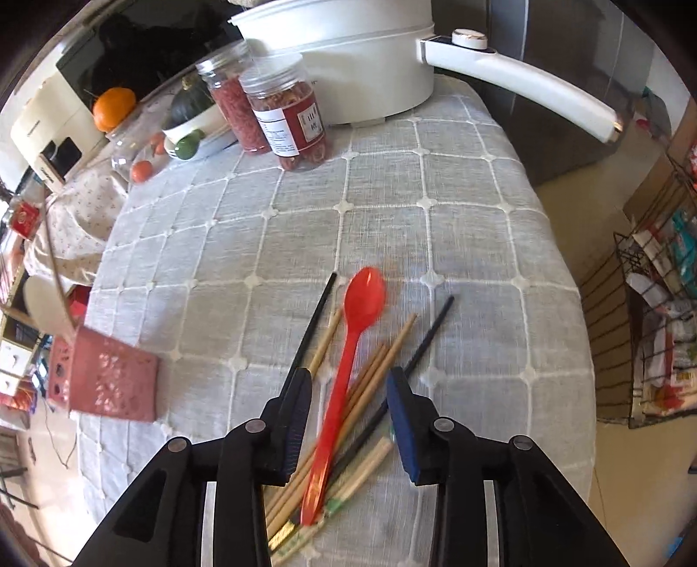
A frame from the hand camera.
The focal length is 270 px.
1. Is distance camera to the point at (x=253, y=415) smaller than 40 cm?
yes
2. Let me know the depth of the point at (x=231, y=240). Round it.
23 cm
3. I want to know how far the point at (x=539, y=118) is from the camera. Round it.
30 cm
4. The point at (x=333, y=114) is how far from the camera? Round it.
23 cm
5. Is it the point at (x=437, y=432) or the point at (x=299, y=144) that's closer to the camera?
the point at (x=437, y=432)
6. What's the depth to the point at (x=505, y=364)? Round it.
16 cm
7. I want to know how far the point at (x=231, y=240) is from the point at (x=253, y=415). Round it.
16 cm
